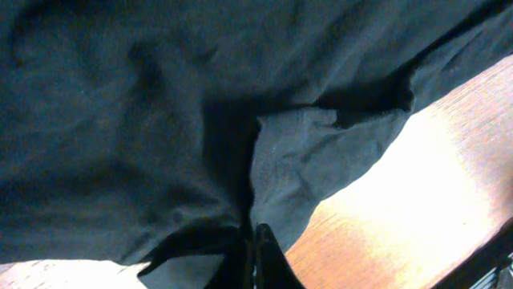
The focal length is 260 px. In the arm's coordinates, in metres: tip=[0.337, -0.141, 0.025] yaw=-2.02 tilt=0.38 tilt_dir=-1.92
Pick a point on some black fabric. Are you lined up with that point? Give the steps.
Black fabric: at (198, 112)
Spot straight below the gripper: (228, 187)
Offset right in the picture ~ -0.010 m
Offset up in the picture ~ 0.037 m
Picture right, in the arm's axes = (cos(yaw), sin(yaw)) = (cos(-2.02), sin(-2.02)) = (-0.434, -0.901)
Picture up, in the arm's axes = (-sin(yaw), cos(yaw)) = (0.901, -0.434)
Move = offset right * picture right + offset up * picture up = -0.010 * (-0.434, -0.901) + 0.037 * (0.901, -0.434) = (0.038, -0.007) m
Goal = tip + move = (0.337, -0.141) + (0.038, -0.007) = (0.375, -0.148) m
Distance to move = sqrt(0.038**2 + (-0.007)**2) = 0.039 m
Lined up (within 0.02 m)? 0.039 >= 0.02, so no
